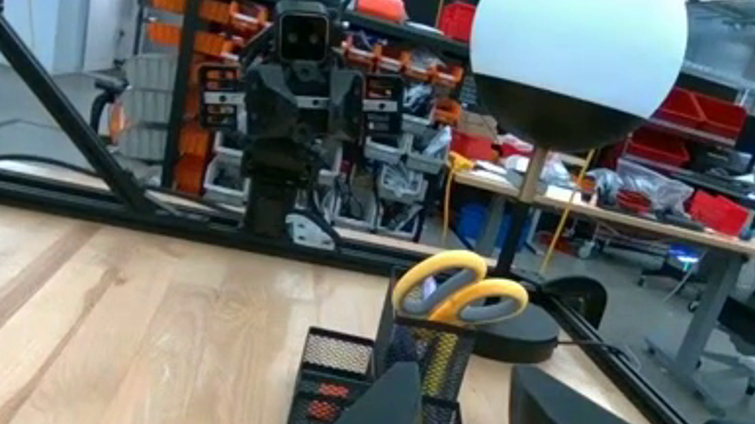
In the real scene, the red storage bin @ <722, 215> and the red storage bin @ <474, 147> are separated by 1132 millimeters, point to point.
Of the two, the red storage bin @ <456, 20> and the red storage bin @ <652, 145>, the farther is the red storage bin @ <652, 145>.
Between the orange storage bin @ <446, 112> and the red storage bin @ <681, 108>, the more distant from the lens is the red storage bin.
